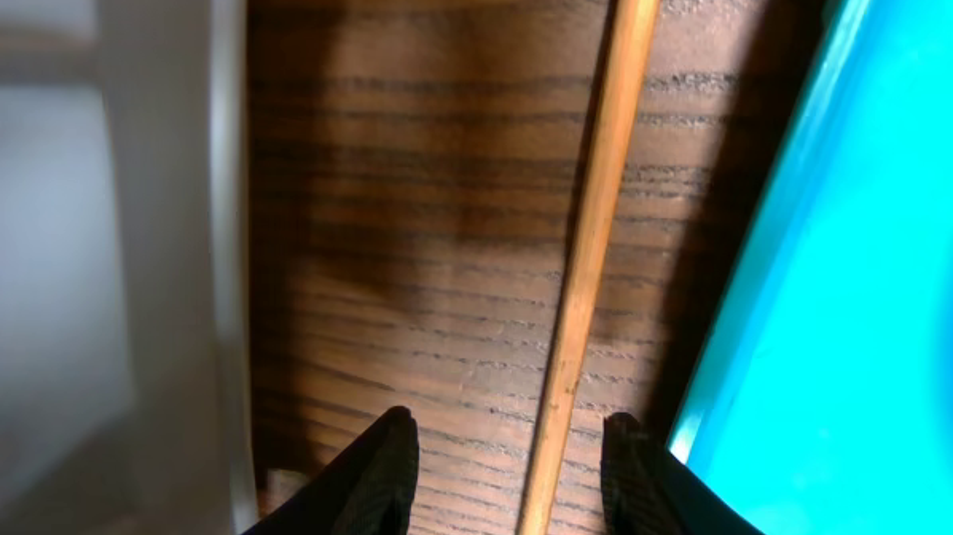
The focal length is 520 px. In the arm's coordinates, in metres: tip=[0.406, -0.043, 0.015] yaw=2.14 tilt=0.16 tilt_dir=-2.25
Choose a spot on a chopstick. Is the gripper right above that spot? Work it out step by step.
Chopstick: at (590, 236)
Spot straight below the gripper: (512, 372)
Error right in the image ≈ 0.015 m
Error up in the image ≈ 0.033 m
Image right, in the arm's axes = (cos(yaw), sin(yaw)) = (cos(2.14), sin(2.14)) = (-0.539, 0.842)
Image up, in the arm's axes = (-sin(yaw), cos(yaw)) = (-0.842, -0.539)
Move = error right × image right + error up × image up = 0.015 × (-0.539, 0.842) + 0.033 × (-0.842, -0.539) = (-0.036, -0.005) m
Target = tip + move = (0.406, -0.043) + (-0.036, -0.005) = (0.370, -0.048) m
Length of the move = √((-0.036)² + (-0.005)²) = 0.036 m
Lined up (within 0.02 m)? 0.036 ≥ 0.02, so no
